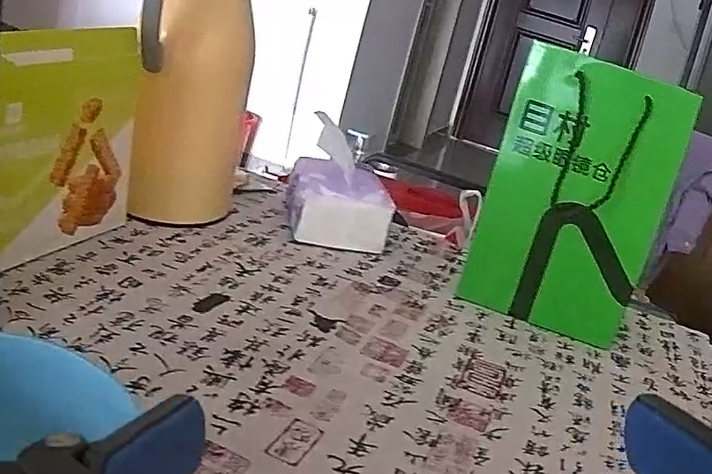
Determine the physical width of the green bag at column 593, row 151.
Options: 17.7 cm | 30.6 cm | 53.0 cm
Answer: 17.7 cm
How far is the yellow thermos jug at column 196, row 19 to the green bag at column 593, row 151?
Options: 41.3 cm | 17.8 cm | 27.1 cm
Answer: 41.3 cm
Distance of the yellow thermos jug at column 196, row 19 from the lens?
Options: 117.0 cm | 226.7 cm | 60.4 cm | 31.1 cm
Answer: 60.4 cm
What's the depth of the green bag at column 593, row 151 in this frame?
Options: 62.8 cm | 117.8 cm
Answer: 62.8 cm
